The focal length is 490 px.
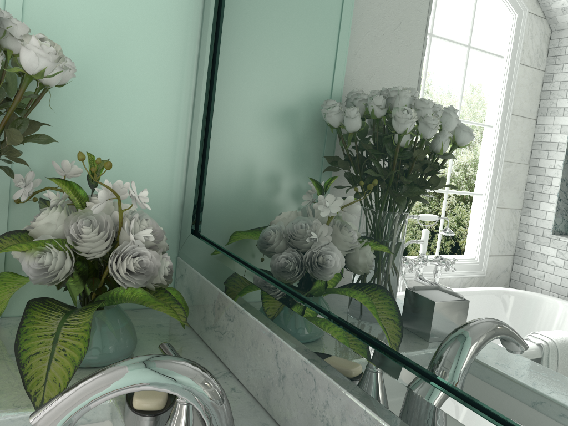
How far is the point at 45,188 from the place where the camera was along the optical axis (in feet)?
3.23

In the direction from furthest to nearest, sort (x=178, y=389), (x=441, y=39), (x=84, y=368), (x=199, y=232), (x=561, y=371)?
(x=199, y=232) > (x=84, y=368) > (x=441, y=39) > (x=178, y=389) > (x=561, y=371)

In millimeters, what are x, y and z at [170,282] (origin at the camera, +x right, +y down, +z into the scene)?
(-218, 173, 942)

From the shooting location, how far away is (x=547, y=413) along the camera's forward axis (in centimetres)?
43

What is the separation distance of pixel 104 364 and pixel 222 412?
0.44 metres

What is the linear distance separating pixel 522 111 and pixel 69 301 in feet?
3.42

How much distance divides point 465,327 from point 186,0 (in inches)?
39.0

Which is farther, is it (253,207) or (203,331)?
(203,331)

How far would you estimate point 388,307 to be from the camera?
604 millimetres

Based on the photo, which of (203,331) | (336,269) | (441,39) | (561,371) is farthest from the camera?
(203,331)

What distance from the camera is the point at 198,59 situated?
3.95ft

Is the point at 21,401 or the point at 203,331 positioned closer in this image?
the point at 21,401

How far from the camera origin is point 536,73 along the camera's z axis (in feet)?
1.49

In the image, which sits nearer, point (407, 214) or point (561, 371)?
point (561, 371)

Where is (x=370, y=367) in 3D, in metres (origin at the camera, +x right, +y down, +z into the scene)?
(0.11, 0.21, 0.60)

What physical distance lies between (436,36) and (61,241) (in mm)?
673

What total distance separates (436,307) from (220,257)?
56 centimetres

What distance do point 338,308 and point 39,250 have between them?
1.66 ft

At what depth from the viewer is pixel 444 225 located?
21.1 inches

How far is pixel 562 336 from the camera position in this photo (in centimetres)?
42

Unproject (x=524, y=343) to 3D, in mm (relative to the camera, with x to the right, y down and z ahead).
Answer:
(219, 138, 448)

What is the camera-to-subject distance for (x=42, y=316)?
31.2 inches

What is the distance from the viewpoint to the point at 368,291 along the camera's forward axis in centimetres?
64
